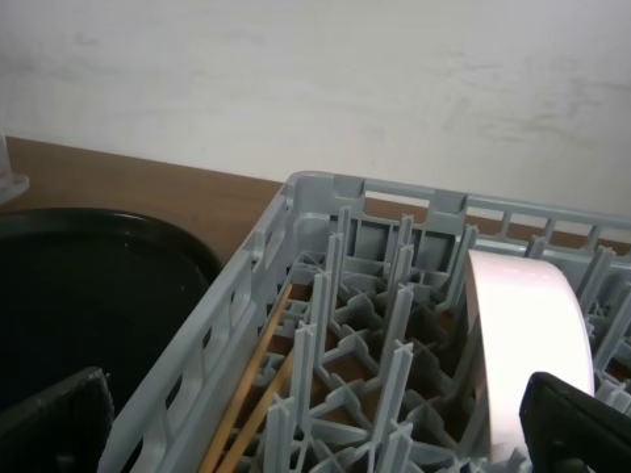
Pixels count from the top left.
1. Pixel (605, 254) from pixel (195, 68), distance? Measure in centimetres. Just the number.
55.7
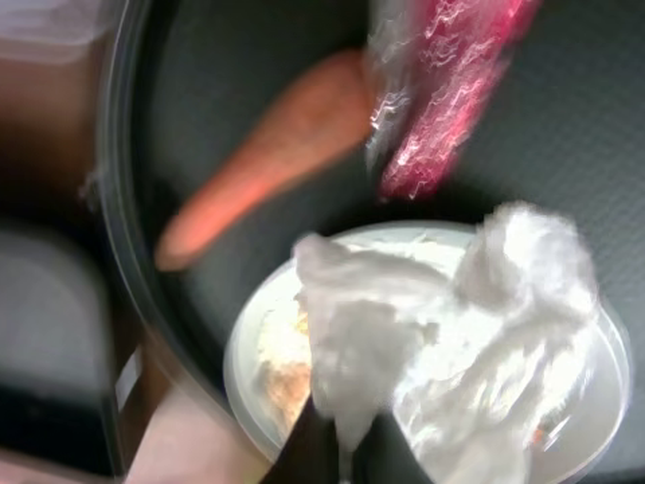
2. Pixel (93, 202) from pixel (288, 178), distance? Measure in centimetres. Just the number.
11.5
